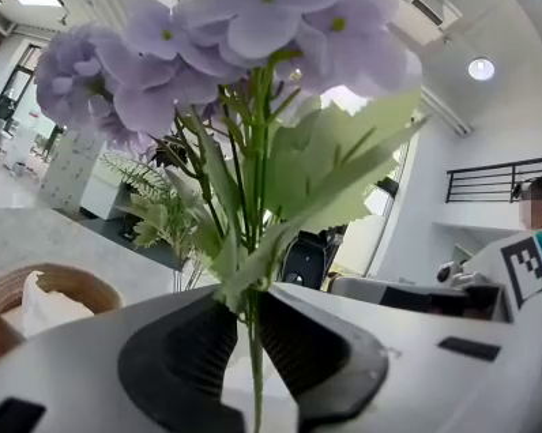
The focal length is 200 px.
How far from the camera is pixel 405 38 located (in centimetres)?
292.9

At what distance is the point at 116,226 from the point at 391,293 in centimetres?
305.6

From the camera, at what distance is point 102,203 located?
7.416 feet

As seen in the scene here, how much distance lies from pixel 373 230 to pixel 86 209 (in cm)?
510.0

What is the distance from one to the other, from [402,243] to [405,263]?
1.495 ft

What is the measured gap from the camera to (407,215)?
13.197 feet

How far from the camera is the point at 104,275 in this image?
1.266ft

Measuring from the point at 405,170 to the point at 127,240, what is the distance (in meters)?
5.297

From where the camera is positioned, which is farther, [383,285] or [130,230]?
[130,230]

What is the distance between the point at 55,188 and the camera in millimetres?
2116

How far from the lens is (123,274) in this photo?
0.439 m

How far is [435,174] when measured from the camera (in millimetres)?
4173

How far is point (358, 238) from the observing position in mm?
4125

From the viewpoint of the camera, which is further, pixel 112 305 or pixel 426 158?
pixel 426 158

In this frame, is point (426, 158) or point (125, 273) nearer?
point (125, 273)

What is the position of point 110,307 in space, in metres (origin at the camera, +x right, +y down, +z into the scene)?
(-0.227, 0.142, 0.243)

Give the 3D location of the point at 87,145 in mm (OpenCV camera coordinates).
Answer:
(-2643, -958, 2174)

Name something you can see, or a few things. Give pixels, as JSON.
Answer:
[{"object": "blooms", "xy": [248, 38]}, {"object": "round wooden bowl", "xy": [36, 311]}]
